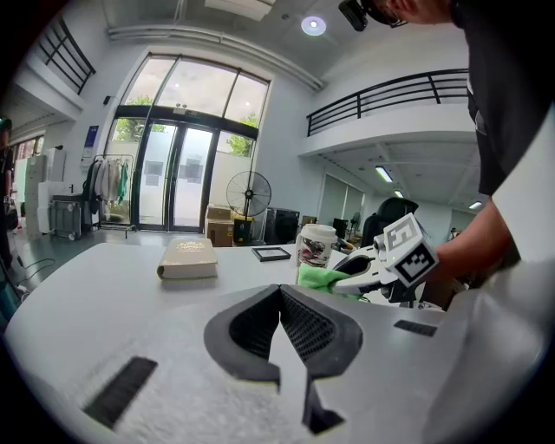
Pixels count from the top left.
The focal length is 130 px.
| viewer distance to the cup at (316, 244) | 0.28 m. |
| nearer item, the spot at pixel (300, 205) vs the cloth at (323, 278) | The cloth at (323, 278). |
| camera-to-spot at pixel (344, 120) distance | 2.39 m. |
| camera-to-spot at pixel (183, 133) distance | 2.18 m. |
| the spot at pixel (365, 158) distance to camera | 2.98 m. |
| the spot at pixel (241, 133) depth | 2.78 m. |
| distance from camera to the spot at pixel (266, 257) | 0.51 m. |
